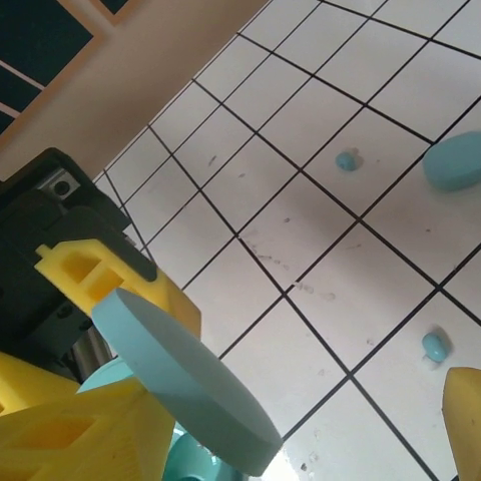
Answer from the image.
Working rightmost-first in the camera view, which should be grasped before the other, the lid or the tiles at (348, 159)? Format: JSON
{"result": "the tiles"}
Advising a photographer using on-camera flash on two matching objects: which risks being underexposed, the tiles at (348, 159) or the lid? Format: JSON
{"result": "the tiles"}
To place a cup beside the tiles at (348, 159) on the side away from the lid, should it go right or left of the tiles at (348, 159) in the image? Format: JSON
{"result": "right"}
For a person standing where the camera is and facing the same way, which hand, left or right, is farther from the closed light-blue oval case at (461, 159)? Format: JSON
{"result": "left"}
